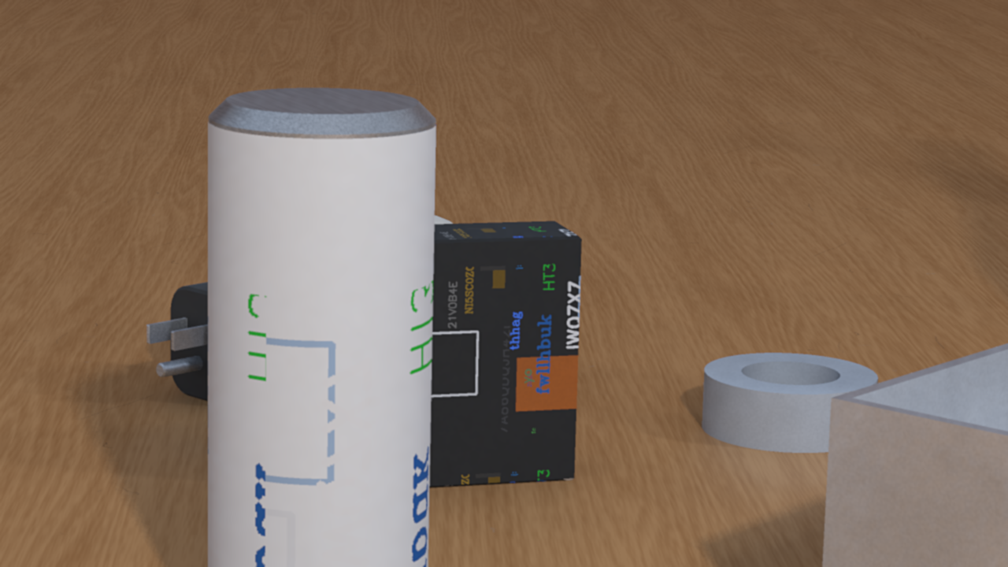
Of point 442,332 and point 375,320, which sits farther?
point 442,332

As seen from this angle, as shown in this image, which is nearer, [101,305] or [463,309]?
[463,309]

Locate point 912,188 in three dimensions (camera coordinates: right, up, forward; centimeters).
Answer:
(20.8, 4.8, 131.0)

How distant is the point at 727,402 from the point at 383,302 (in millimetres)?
253

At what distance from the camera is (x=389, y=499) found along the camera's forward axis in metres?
0.60

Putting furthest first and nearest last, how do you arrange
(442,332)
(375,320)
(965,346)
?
(965,346), (442,332), (375,320)

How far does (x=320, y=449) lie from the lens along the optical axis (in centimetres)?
59.1

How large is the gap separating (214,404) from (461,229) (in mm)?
177

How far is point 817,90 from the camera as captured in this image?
167.7cm

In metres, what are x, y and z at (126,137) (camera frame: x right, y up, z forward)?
(-0.207, 0.080, 1.414)

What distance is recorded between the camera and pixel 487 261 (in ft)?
2.47

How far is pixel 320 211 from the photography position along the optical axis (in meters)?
0.58

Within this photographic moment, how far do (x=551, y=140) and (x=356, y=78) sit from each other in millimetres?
279

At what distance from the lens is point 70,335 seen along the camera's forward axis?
0.94m

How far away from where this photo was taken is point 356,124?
0.58 metres

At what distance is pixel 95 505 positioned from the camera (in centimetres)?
73.9

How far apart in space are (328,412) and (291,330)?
21mm

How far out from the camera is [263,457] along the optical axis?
59.4 centimetres

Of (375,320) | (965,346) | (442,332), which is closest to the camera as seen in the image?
(375,320)

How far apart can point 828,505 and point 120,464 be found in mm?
271

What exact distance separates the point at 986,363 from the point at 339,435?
6.32 inches

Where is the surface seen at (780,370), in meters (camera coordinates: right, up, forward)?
(0.091, -0.029, 0.851)
